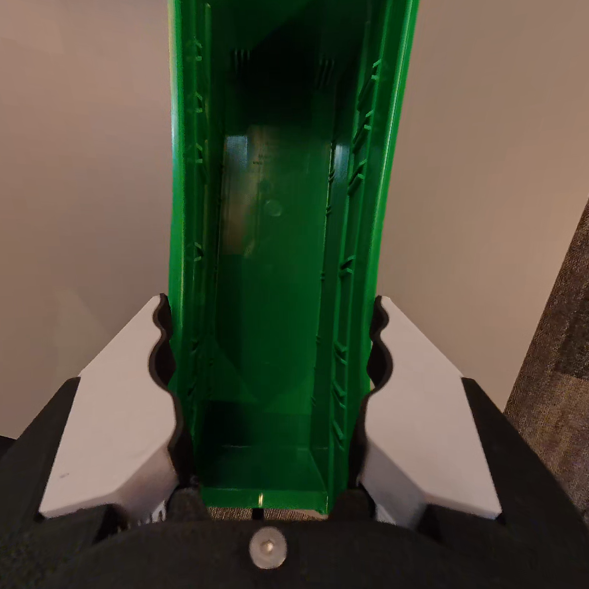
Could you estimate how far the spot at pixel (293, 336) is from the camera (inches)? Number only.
8.5
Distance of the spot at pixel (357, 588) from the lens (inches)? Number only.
1.6
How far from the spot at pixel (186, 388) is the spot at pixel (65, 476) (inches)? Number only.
3.8
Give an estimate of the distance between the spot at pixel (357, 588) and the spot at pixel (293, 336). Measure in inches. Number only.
6.9
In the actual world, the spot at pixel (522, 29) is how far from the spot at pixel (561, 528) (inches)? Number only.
15.8
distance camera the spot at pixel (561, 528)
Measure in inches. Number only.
2.2
